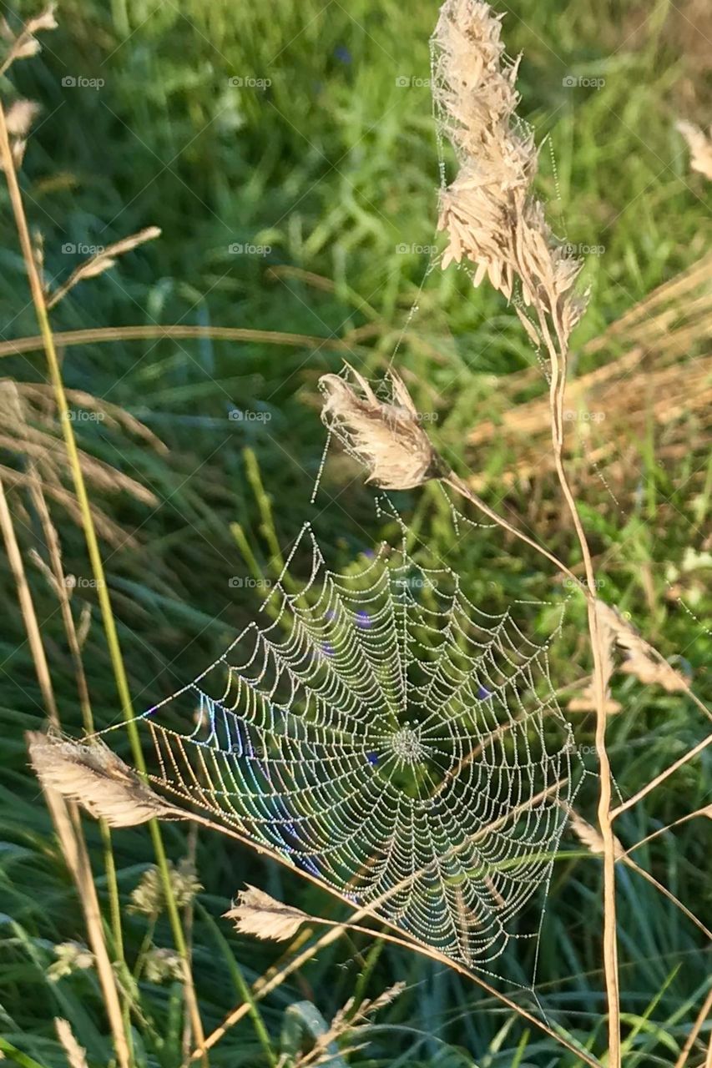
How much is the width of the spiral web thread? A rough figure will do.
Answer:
approx. 7 centimetres
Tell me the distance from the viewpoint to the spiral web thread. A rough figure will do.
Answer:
approx. 28 centimetres
